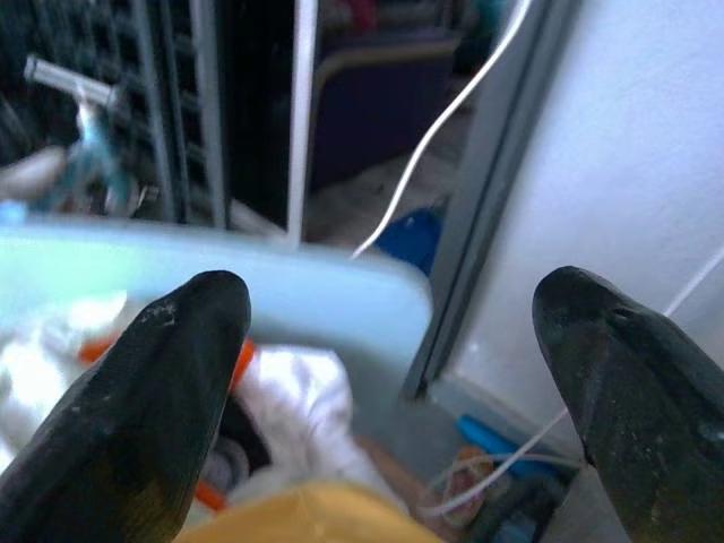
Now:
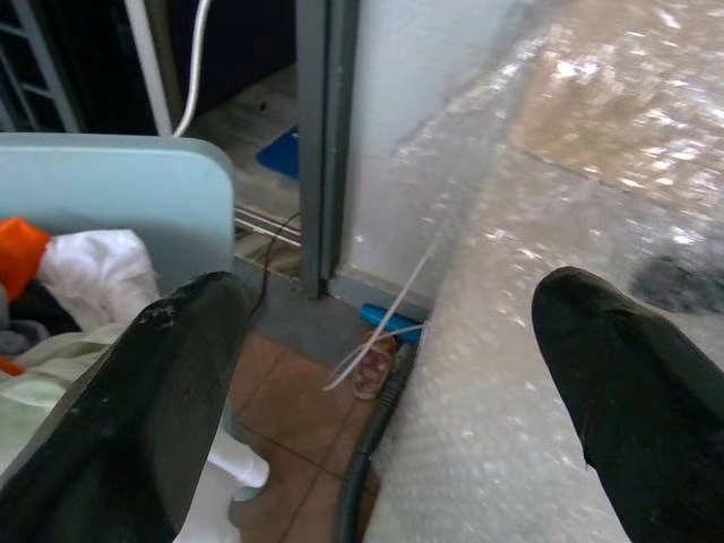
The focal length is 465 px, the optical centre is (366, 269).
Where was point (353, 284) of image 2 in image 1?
[456, 392]
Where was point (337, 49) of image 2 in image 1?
[506, 167]
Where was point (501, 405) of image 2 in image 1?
out of view
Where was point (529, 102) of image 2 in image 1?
out of view
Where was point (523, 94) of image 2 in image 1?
out of view
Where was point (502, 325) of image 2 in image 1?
out of view
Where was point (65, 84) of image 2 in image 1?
[219, 154]
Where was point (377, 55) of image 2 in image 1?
[540, 179]
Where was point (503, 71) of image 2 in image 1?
out of view
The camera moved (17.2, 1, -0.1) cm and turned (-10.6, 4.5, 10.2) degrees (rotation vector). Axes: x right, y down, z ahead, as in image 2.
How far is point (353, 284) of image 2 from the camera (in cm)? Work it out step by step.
Same point in image 1: (456, 392)
Lens distortion: small
Without the rotation = (456, 392) rotated by (10.6, -4.5, -10.2) degrees = (429, 289)
Parallax in x = 429 - 353 = 76 px
Pixels from centre = 429 - 366 = 63 px
Depth = (focal length * move right - pixels from centre * move ahead) / parallax = (465 * 17.2 - 63 * (-0.1)) / 76 = (7998 - (-6.3)) / 76 = 8004.3 / 76 = 105.3 cm
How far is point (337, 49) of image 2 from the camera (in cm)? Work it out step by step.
Same point in image 1: (506, 167)
Lens distortion: small
Without the rotation = (506, 167) rotated by (10.6, -4.5, -10.2) degrees = (446, 54)
Parallax in x = 446 - 337 = 109 px
Pixels from centre = 446 - 366 = 80 px
Depth = (focal length * move right - pixels from centre * move ahead) / parallax = (465 * 17.2 - 80 * (-0.1)) / 109 = (7998 - (-8)) / 109 = 8006 / 109 = 73.4 cm
